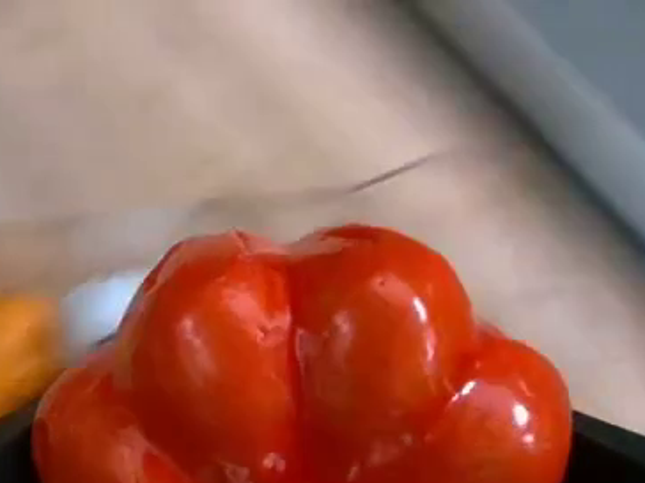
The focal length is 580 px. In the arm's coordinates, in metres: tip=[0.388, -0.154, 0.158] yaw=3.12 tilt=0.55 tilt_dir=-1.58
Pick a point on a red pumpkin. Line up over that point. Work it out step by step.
Red pumpkin: at (302, 425)
Going straight down, the gripper lands at: (294, 419)
Offset right in the picture ≈ -0.002 m
Offset up in the picture ≈ -0.001 m
Picture right, in the arm's axes = (cos(yaw), sin(yaw)) = (cos(3.12), sin(3.12)) = (-1.000, 0.022)
Picture up, in the arm's axes = (-sin(yaw), cos(yaw)) = (-0.022, -1.000)
Move = offset right × picture right + offset up × picture up = -0.002 × (-1.000, 0.022) + (-0.001) × (-0.022, -1.000) = (0.002, 0.001) m
Target = tip + move = (0.388, -0.154) + (0.002, 0.001) = (0.390, -0.153) m
Length of the move = √(0.002² + 0.001²) = 0.002 m
Lined up before moving (within 0.02 m)? 0.002 < 0.02, so yes
